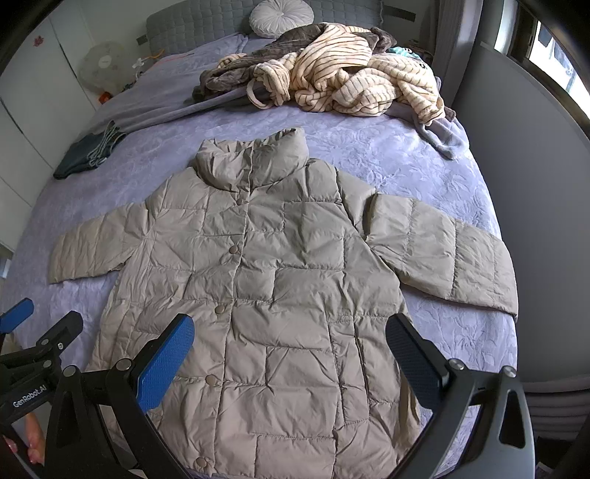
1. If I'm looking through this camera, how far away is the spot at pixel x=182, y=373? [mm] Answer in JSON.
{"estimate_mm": 237}
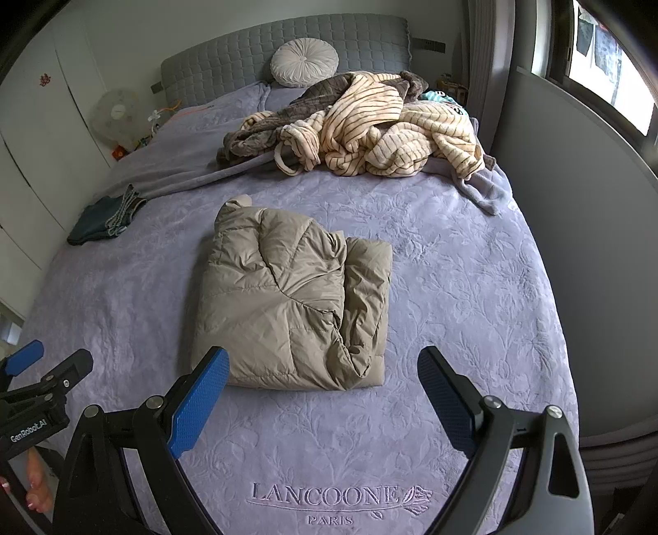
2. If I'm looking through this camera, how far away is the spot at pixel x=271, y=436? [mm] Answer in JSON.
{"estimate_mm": 314}
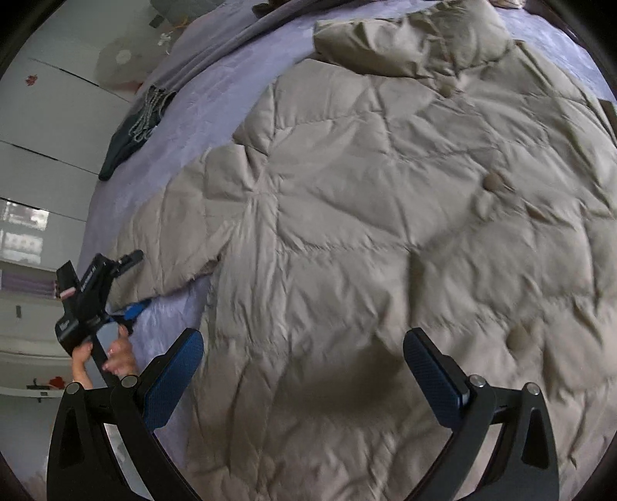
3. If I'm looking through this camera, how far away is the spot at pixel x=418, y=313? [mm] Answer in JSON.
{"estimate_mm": 128}
